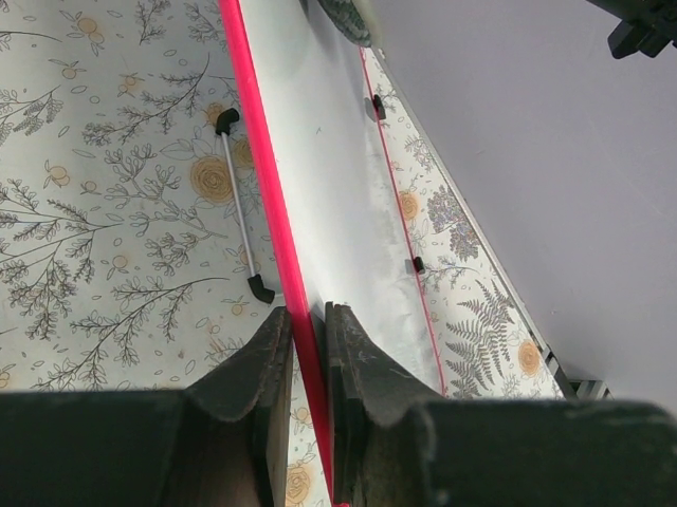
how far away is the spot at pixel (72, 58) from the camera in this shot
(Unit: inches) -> Approximately 12.2 in.
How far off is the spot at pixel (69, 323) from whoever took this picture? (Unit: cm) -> Approximately 27.6 cm.
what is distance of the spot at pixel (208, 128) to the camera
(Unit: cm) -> Approximately 36.0 cm.
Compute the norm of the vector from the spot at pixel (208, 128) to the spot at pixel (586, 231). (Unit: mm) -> Approximately 427 mm.
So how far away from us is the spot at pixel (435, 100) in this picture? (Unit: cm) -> Approximately 54.4 cm.
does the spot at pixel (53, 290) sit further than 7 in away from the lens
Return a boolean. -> True
